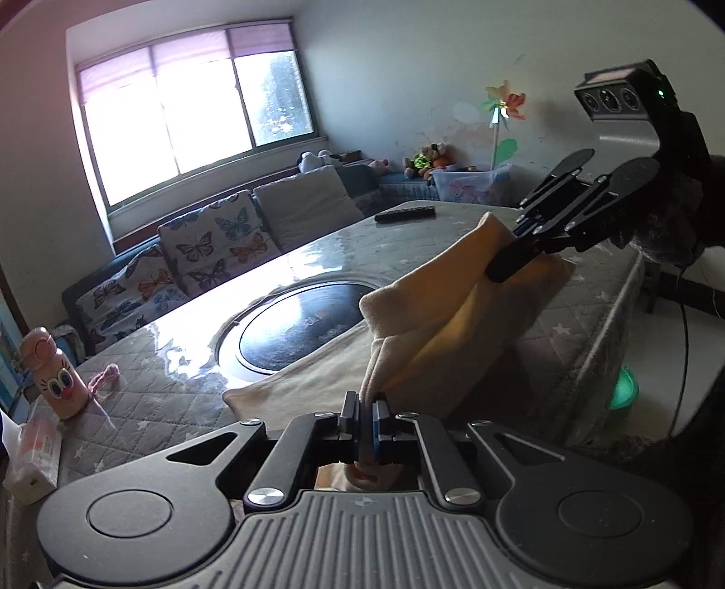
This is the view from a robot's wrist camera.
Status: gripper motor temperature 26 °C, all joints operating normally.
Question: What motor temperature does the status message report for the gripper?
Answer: 26 °C

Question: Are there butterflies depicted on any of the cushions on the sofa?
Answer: Yes, there are.

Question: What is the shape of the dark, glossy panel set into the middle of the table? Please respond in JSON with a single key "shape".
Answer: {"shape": "round"}

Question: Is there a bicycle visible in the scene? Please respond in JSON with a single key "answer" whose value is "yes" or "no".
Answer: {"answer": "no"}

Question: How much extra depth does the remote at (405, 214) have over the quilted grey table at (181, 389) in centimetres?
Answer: Compared with the quilted grey table at (181, 389), the remote at (405, 214) is farther from the lens by 45.5 cm.

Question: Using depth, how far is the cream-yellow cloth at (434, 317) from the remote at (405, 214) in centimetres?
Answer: Measured in 3D, the distance from the cream-yellow cloth at (434, 317) to the remote at (405, 214) is 73.0 cm.

